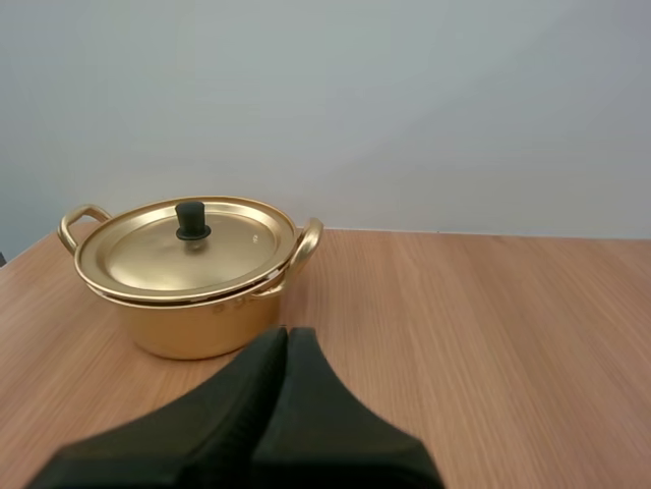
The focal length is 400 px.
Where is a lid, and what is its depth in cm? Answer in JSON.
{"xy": [190, 249], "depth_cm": 30.6}
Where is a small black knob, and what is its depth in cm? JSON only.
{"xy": [190, 213], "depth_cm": 30.7}
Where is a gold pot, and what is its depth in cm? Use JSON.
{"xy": [195, 272], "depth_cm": 27.9}
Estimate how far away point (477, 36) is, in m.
0.39
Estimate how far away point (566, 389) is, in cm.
28.9
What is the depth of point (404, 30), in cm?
39.1
